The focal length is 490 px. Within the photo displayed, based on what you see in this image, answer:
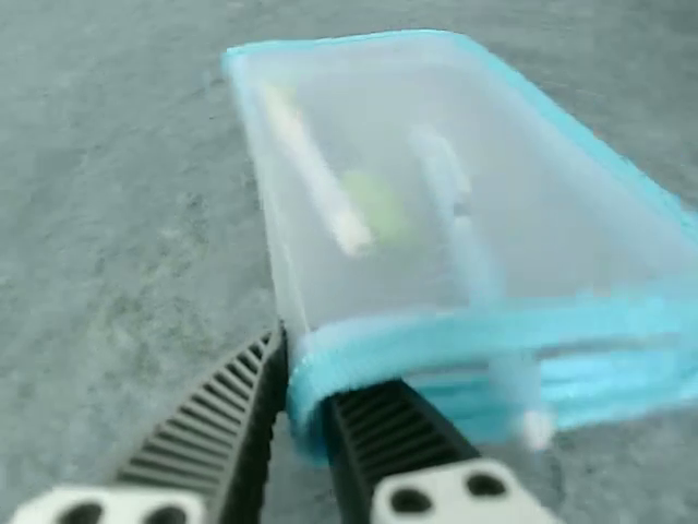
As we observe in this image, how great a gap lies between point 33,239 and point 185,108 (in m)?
0.093

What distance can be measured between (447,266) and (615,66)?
0.440 feet

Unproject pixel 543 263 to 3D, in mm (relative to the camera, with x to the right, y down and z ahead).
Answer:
(71, 0, 178)

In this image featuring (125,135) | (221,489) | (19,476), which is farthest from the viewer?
(125,135)

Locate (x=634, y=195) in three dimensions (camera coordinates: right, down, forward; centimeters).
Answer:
(11.0, -2.6, 19.0)

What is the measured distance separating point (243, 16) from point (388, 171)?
0.521 feet

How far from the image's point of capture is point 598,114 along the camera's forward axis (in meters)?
0.216

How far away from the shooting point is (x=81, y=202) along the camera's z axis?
0.222 meters

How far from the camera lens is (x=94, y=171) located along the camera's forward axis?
231 mm

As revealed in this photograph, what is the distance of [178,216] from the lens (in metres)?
0.214

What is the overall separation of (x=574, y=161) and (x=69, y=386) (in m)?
0.213

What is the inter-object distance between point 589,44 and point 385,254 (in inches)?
5.92

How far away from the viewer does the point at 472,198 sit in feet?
0.633

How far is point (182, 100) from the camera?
0.251 m

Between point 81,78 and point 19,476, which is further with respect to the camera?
point 81,78

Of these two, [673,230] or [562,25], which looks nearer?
[673,230]

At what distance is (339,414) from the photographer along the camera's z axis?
9.3cm

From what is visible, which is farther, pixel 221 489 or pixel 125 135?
pixel 125 135

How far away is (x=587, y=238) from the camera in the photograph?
0.181m

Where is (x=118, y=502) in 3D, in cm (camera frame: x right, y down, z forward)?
(-3.3, 3.4, 7.0)

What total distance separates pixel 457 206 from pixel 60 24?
0.859 ft

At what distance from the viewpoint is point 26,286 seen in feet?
0.667

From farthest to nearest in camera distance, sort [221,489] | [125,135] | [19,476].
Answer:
[125,135], [19,476], [221,489]
